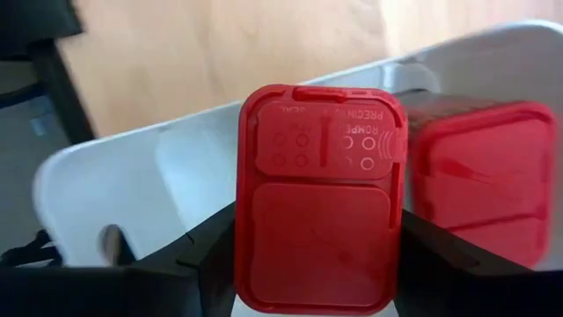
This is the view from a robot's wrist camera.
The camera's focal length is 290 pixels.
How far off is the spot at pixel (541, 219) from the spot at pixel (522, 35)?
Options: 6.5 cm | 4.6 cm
6.5 cm
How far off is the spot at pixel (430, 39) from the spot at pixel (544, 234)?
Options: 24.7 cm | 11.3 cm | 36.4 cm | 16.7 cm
11.3 cm
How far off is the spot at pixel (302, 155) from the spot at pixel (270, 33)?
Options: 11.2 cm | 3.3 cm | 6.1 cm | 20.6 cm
11.2 cm
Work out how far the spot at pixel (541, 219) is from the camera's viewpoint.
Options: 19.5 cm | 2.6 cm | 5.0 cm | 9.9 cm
9.9 cm
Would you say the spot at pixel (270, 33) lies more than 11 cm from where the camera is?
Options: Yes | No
Yes
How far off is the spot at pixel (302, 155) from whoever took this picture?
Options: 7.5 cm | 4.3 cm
7.5 cm
